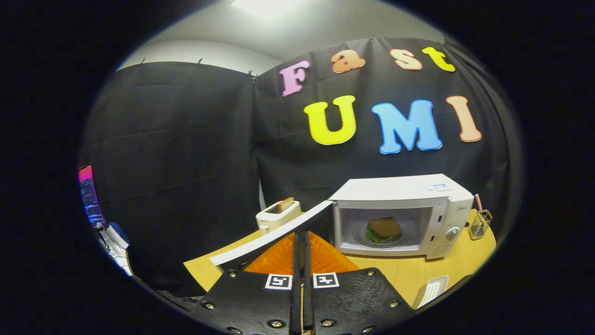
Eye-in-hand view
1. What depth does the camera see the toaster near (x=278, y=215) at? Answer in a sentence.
The estimated depth of the toaster near (x=278, y=215) from the camera is 563 mm.
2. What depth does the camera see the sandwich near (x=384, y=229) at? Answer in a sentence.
The estimated depth of the sandwich near (x=384, y=229) from the camera is 434 mm.
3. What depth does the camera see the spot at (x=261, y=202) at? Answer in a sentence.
The estimated depth of the spot at (x=261, y=202) from the camera is 1197 mm.
